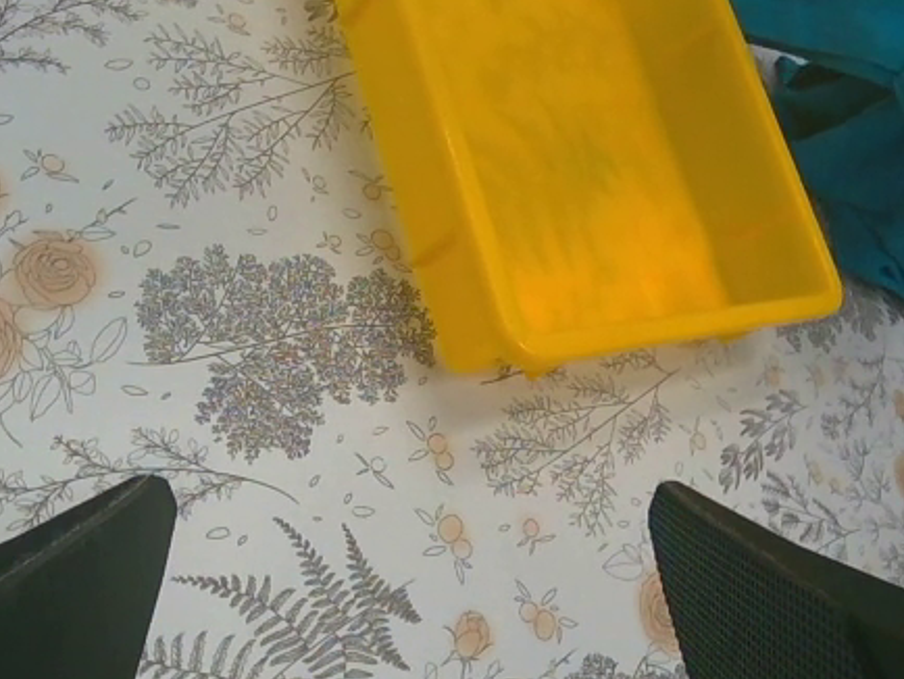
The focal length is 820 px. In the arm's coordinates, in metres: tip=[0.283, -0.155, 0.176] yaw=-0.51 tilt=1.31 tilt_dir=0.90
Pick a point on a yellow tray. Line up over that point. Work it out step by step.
Yellow tray: pixel (592, 175)
Spot straight below the gripper: (164, 601)
Gap right in the image ≈ 0.205 m
Gap up in the image ≈ 0.248 m
Image right, in the arm's axes = (cos(yaw), sin(yaw)) = (cos(-0.51), sin(-0.51)) = (0.873, -0.488)
Image up, in the arm's axes = (-sin(yaw), cos(yaw)) = (0.488, 0.873)
Move = gap right × image right + gap up × image up = 0.205 × (0.873, -0.488) + 0.248 × (0.488, 0.873) = (0.300, 0.116) m
Goal = tip + move = (0.283, -0.155) + (0.300, 0.116) = (0.583, -0.039) m
Length of the move = √(0.300² + 0.116²) = 0.322 m
Lined up to begin with (within 0.02 m)? 0.322 ≥ 0.02, so no
